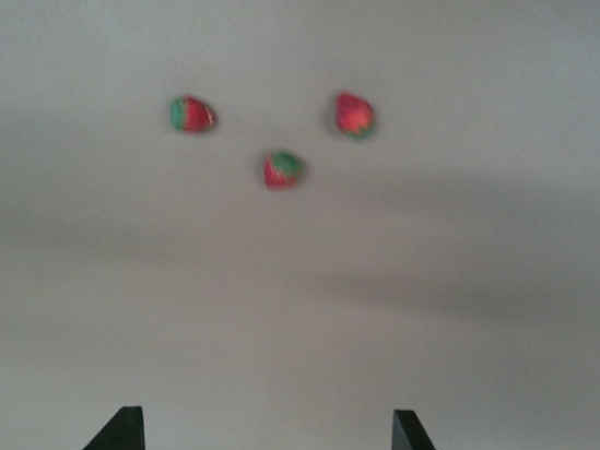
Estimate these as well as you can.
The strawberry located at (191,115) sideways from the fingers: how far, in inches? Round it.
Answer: Best guess: 3in left.
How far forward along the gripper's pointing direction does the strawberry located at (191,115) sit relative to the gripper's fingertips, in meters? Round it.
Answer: 0.21m along the approach axis.
